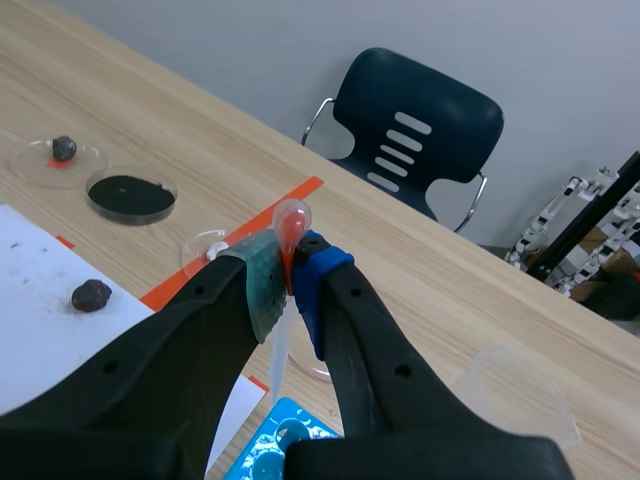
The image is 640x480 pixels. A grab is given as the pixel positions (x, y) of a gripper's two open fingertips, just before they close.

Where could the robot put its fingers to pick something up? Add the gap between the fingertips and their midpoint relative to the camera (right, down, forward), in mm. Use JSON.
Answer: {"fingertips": [[84, 273], [100, 329]], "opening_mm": 60, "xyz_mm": [-188, 50, 311]}

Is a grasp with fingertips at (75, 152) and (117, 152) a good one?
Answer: No

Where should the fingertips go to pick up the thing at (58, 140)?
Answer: [[41, 153], [87, 154]]

